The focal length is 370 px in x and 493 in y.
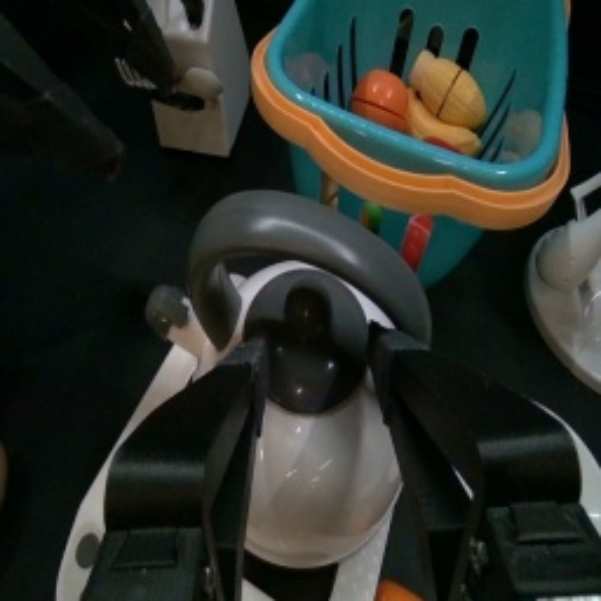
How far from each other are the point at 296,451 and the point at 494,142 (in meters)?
0.274

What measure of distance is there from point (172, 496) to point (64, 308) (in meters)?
0.284

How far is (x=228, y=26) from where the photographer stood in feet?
1.081

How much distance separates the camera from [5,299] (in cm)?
30.1

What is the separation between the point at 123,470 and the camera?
72 millimetres

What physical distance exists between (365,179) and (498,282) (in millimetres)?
191

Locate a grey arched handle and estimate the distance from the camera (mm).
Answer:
(294, 235), 101 mm

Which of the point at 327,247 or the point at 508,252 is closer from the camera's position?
the point at 327,247

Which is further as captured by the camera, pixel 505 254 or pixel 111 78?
pixel 111 78

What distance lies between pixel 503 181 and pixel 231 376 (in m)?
0.158

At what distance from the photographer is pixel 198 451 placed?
0.075 meters

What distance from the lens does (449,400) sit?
0.089 m

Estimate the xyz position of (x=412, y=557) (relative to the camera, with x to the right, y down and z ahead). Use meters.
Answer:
(0.065, 0.114, 0.215)

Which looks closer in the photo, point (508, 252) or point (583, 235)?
point (583, 235)

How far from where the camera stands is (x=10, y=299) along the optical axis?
30.1 centimetres

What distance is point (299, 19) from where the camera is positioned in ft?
0.839

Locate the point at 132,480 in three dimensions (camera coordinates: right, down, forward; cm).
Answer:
(-3.3, 2.6, 7.1)

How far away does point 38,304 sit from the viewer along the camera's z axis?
30.0 cm

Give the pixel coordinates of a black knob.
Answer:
[308, 336]
